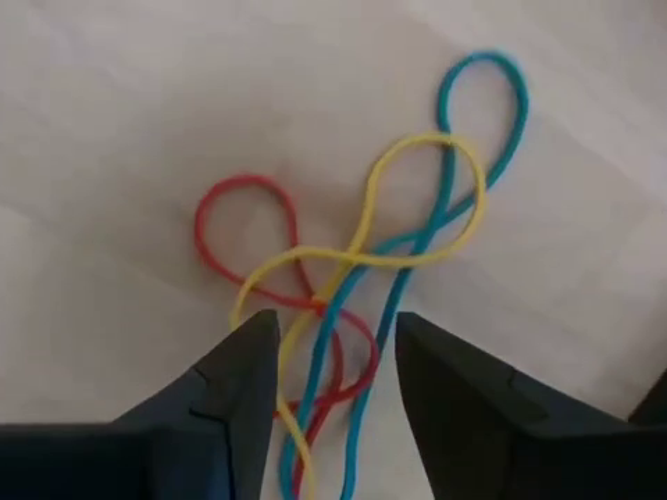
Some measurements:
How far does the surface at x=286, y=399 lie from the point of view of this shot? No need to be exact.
I'd say 0.14 metres.
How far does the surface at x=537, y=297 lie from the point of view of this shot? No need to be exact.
I'd say 0.15 metres.
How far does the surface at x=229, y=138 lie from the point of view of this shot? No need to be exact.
I'd say 0.12 metres.
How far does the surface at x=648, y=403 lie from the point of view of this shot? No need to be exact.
I'd say 0.17 metres.
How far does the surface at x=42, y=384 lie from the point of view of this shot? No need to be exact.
I'd say 0.12 metres.
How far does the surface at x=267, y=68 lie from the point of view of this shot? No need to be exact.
I'd say 0.12 metres.
